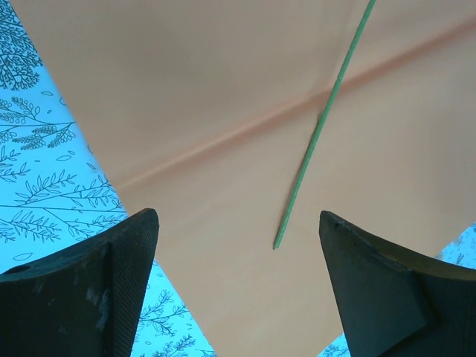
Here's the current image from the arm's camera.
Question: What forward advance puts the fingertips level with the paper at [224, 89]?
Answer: About 131 millimeters along the axis.

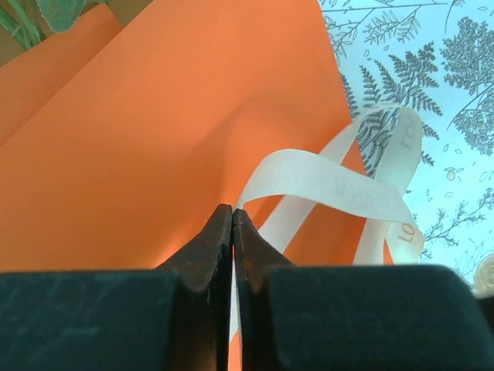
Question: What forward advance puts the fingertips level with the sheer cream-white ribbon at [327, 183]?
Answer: About 20 millimeters along the axis.

